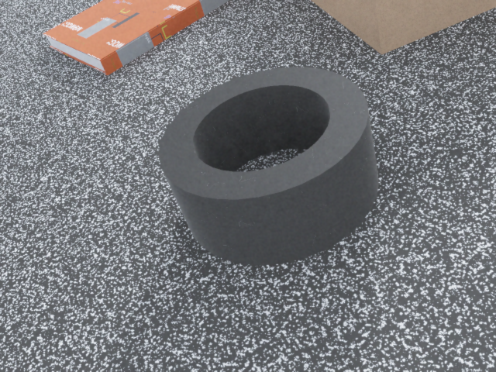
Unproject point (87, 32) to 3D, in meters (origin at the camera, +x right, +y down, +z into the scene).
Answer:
(-0.158, -0.151, 0.561)

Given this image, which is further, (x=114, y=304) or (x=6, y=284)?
(x=6, y=284)

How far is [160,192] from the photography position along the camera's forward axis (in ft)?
1.198

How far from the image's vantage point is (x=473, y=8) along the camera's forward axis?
42.3 cm

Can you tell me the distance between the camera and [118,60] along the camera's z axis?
0.515 meters

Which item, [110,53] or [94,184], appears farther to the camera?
[110,53]

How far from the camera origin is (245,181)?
0.275 metres

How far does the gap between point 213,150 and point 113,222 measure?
0.078 metres

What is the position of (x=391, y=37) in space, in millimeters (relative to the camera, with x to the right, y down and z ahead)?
(105, -108, 414)

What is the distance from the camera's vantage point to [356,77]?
1.332ft

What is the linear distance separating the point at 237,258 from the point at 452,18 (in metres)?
0.257

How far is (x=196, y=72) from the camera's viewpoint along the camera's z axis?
1.556 feet

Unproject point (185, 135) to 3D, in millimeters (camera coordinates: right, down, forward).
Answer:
(-35, -28, 319)

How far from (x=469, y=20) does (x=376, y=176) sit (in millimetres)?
189

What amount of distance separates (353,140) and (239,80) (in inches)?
3.99

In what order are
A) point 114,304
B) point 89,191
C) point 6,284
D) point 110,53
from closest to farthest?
1. point 114,304
2. point 6,284
3. point 89,191
4. point 110,53

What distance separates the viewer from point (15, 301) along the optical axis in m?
0.325

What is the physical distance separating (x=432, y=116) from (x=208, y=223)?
6.29 inches

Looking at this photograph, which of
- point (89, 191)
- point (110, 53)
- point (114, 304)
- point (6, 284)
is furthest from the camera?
point (110, 53)

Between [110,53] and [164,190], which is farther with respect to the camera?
[110,53]

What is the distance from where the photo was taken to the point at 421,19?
0.414m

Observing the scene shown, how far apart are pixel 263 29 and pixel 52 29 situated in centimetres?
23.6

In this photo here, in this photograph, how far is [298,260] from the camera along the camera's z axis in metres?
0.293
